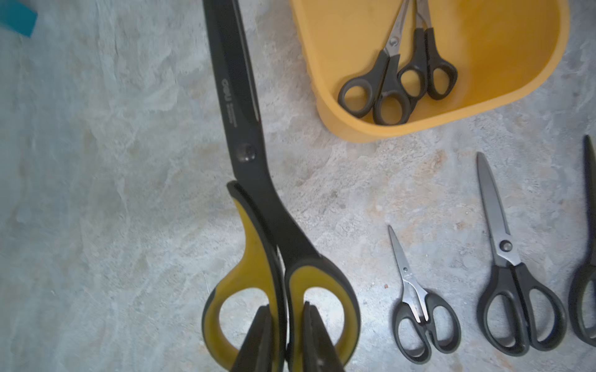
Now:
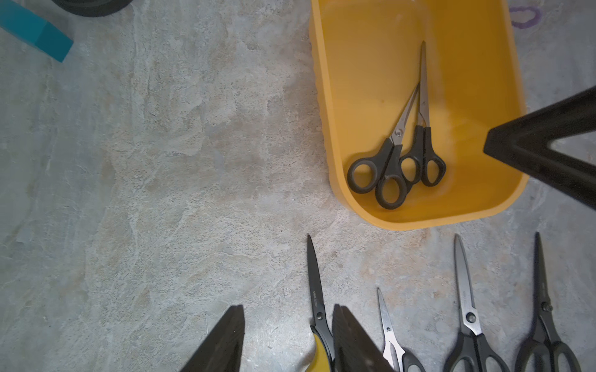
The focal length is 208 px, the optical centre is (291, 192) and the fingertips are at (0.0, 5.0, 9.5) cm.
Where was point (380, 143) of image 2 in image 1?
[373, 58]
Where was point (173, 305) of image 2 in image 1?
[171, 268]
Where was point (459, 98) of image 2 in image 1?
out of view
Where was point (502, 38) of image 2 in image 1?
out of view
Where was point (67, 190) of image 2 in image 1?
[54, 166]
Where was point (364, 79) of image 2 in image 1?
out of view
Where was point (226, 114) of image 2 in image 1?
[198, 59]
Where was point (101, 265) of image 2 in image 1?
[96, 235]
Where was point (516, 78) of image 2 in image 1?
out of view
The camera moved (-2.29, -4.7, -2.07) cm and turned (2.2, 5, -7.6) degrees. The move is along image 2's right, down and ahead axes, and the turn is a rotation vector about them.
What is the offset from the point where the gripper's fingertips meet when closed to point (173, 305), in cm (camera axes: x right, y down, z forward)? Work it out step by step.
Same point in image 1: (171, 268)
Lens distortion: small
With the camera's turn undone = (171, 268) rotated by (-2.2, -5, 7.6) degrees = (133, 263)
Shift in y = 263 - 305 = -42 px
Pixels from centre = 263 - 192 = 71 px
Depth = (focal length * move down - pixels from centre * move ahead) / shift = (208 * (-4.7) - 71 * (-2.07)) / (-42) = (-977.6 - (-146.97)) / (-42) = -830.63 / (-42) = 19.8 cm
Right of the camera: about -11.1 cm
Down from the camera: about 10.0 cm
From the fingertips = (right, down, depth) - fingertips = (-11.1, 10.0, 19.8) - (0.0, 5.0, 9.5) = (-11.1, 5.0, 10.3) cm
Between the fingers? no
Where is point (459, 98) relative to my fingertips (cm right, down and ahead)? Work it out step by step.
Same point in image 1: out of view, so can't triangulate
Depth: about 21.6 cm
Right of the camera: about 17.5 cm
Down from the camera: about -9.2 cm
From the fingertips = (right, down, depth) - fingertips = (17.5, -9.2, 21.6) - (0.0, 5.0, 9.5) = (17.5, -14.2, 12.1) cm
Between the fingers? no
